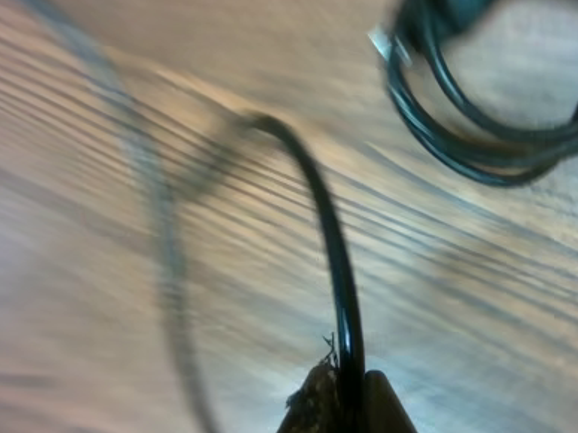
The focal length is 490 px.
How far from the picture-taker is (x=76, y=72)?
0.757 ft

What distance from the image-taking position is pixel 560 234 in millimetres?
152

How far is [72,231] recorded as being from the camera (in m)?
0.241

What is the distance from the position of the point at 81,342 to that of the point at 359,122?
0.171 metres

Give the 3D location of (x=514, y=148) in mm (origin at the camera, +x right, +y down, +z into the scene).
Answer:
(75, -23, 152)

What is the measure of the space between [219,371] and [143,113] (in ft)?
0.380

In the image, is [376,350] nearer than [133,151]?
Yes

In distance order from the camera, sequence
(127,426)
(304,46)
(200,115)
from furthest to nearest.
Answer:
(127,426) → (200,115) → (304,46)

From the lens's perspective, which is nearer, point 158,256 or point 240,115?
point 240,115

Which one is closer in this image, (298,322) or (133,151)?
(298,322)

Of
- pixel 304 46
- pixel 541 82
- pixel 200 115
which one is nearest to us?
pixel 541 82

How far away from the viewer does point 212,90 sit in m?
0.203

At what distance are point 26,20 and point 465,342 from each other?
240mm

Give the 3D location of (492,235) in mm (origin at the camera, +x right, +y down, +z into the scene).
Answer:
(72, 7, 162)

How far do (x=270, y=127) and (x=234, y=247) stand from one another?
0.171ft

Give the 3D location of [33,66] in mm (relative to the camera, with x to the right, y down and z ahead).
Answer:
(-117, -70, 241)

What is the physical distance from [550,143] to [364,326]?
95 millimetres

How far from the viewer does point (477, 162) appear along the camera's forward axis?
0.513 feet

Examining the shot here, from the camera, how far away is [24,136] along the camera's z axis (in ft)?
0.813

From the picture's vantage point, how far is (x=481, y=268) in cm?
16.5

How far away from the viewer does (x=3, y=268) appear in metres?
0.263

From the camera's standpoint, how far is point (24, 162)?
9.82 inches

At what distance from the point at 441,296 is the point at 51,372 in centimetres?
19.8
